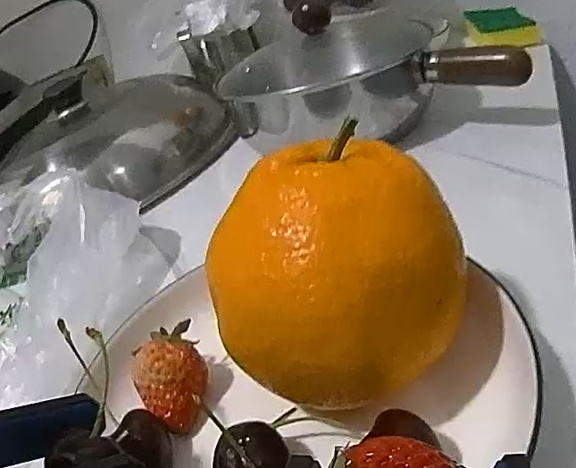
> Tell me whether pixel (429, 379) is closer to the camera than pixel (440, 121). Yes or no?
Yes.
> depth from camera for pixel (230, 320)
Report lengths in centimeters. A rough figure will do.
Approx. 17 cm.
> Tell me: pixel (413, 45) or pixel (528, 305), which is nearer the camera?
Pixel (528, 305).
